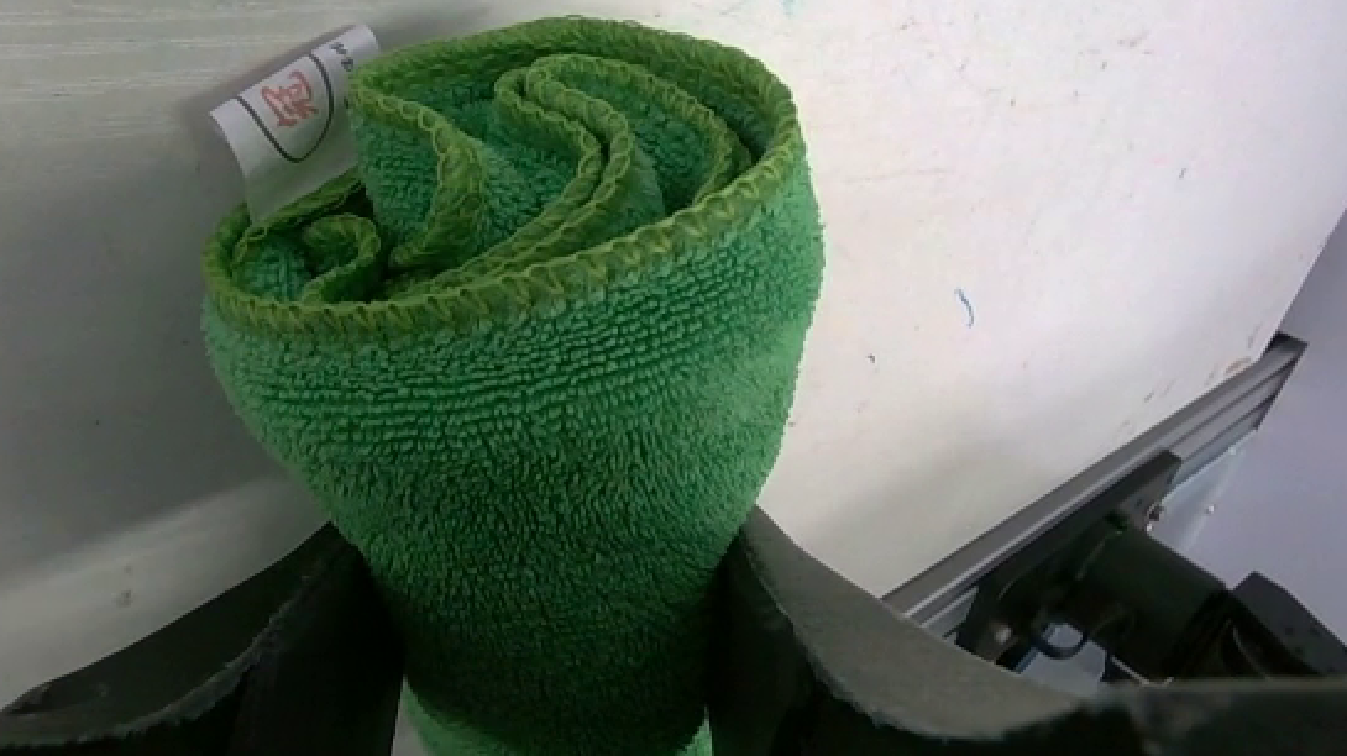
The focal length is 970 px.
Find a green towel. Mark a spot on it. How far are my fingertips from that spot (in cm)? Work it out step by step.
Where the fingertips would meet: pixel (558, 483), depth: about 14.8 cm
Green towel: pixel (515, 342), depth: about 8.1 cm
Forward = object depth - fingertip depth = 8.1 - 14.8 = -6.7 cm
Right of the fingertips: about 0.0 cm
Down from the fingertips: about -2.3 cm
Total distance = sqrt(forward^2 + right^2 + down^2) = sqrt((-6.7)^2 + 0.0^2 + (-2.3)^2) = 7.1 cm
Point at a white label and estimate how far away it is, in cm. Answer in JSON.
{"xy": [285, 129], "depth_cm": 12.6}
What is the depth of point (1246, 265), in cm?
48.3
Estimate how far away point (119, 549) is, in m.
0.141
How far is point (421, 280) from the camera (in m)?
0.104
